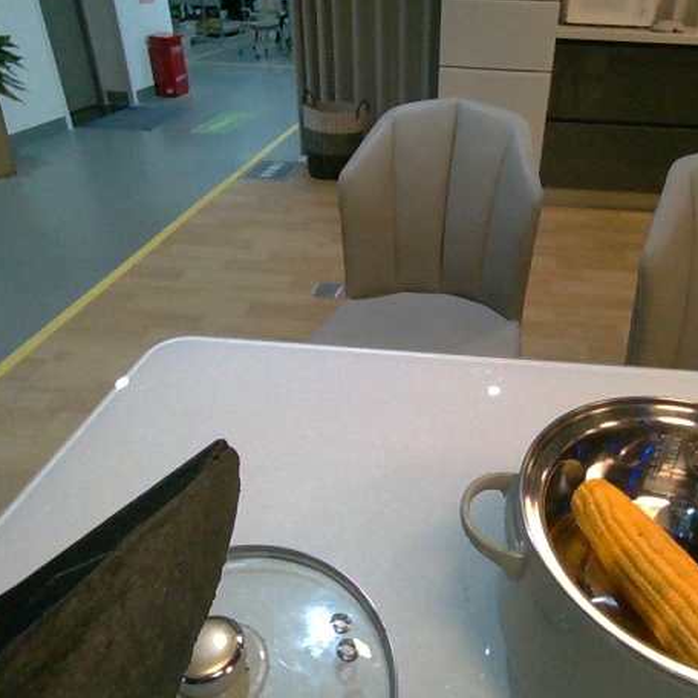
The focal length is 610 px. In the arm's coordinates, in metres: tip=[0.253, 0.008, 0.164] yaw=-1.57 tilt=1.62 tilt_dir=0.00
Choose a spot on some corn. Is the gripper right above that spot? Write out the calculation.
Corn: pixel (660, 573)
Spot straight below the gripper: below the picture
Error right in the picture: about 0.143 m
Error up in the picture: about 0.192 m
Picture right, in the arm's axes = (cos(yaw), sin(yaw)) = (cos(-1.57), sin(-1.57)) = (0.001, -1.000)
Picture up, in the arm's axes = (-sin(yaw), cos(yaw)) = (1.000, 0.001)
Move = error right * picture right + error up * picture up = 0.143 * (0.001, -1.000) + 0.192 * (1.000, 0.001) = (0.192, -0.143) m
Target = tip + move = (0.253, 0.008) + (0.192, -0.143) = (0.445, -0.135) m
Distance to move = sqrt(0.192^2 + (-0.143)^2) = 0.239 m
Lined up (within 0.02 m)? 0.239 >= 0.02, so no
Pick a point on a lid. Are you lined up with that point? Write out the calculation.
Lid: pixel (293, 639)
Spot straight below the gripper: below the picture
Error right in the picture: about -0.100 m
Error up in the picture: about 0.217 m
Picture right, in the arm's axes = (cos(yaw), sin(yaw)) = (cos(-1.57), sin(-1.57)) = (0.001, -1.000)
Picture up, in the arm's axes = (-sin(yaw), cos(yaw)) = (1.000, 0.001)
Move = error right * picture right + error up * picture up = -0.100 * (0.001, -1.000) + 0.217 * (1.000, 0.001) = (0.217, 0.100) m
Target = tip + move = (0.253, 0.008) + (0.217, 0.100) = (0.470, 0.108) m
Distance to move = sqrt(0.217^2 + 0.100^2) = 0.239 m
Lined up (within 0.02 m)? 0.239 >= 0.02, so no
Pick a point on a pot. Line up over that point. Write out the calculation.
Pot: pixel (534, 628)
Spot straight below the gripper: below the picture
Error right in the picture: about 0.063 m
Error up in the picture: about 0.170 m
Picture right, in the arm's axes = (cos(yaw), sin(yaw)) = (cos(-1.57), sin(-1.57)) = (0.001, -1.000)
Picture up, in the arm's axes = (-sin(yaw), cos(yaw)) = (1.000, 0.001)
Move = error right * picture right + error up * picture up = 0.063 * (0.001, -1.000) + 0.170 * (1.000, 0.001) = (0.170, -0.063) m
Target = tip + move = (0.253, 0.008) + (0.170, -0.063) = (0.423, -0.055) m
Distance to move = sqrt(0.170^2 + (-0.063)^2) = 0.181 m
Lined up before moving (within 0.02 m)? 0.181 >= 0.02, so no
